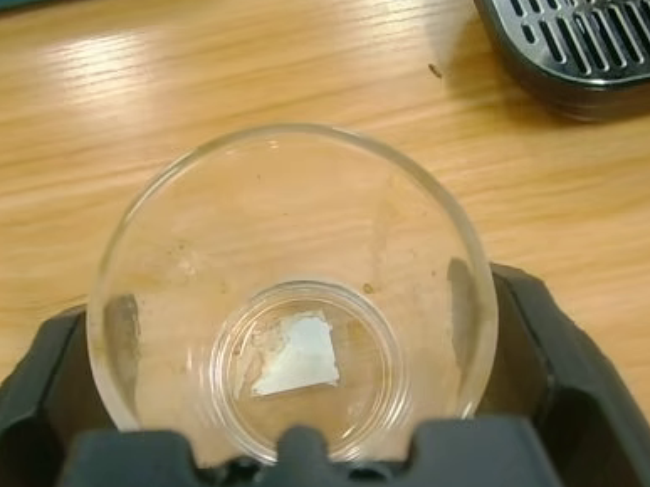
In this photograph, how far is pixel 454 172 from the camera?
0.637ft

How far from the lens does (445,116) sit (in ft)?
0.669

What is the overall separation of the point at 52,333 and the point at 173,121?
12.8 centimetres

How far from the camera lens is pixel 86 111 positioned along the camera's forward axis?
20.6 cm

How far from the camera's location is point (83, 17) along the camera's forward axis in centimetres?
22.5

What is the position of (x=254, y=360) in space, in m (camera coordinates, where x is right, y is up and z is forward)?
(-0.023, -0.037, 0.156)

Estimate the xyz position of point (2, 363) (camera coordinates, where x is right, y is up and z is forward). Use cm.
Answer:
(-11.4, -4.1, 16.4)

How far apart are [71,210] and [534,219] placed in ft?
0.560

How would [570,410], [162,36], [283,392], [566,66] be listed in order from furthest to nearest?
[162,36], [566,66], [283,392], [570,410]

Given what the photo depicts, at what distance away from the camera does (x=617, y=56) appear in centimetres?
18.1

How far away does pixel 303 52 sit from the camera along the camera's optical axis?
217mm

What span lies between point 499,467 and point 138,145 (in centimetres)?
18.5

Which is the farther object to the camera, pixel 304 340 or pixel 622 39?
pixel 622 39

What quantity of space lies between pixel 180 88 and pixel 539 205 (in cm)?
14.5

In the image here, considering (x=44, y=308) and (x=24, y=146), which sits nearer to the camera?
(x=44, y=308)

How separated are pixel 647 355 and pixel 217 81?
185 millimetres

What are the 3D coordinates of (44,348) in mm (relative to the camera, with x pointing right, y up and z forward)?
(-53, -19, 89)

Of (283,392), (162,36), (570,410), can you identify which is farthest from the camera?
(162,36)

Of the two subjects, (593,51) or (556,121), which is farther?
(556,121)

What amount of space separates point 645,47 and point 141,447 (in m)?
0.200

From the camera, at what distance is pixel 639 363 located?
6.50 inches

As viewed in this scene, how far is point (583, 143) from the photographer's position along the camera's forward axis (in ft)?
0.652

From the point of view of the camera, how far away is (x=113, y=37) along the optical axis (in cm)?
22.1
